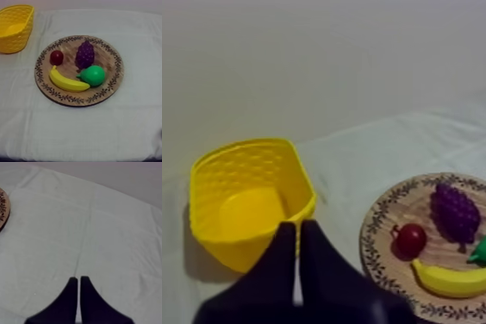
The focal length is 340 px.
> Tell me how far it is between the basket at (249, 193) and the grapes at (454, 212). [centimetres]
39.2
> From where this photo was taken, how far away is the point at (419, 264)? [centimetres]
48.7
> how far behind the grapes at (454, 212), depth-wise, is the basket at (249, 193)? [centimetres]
14.0
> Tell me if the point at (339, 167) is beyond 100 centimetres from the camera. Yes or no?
No
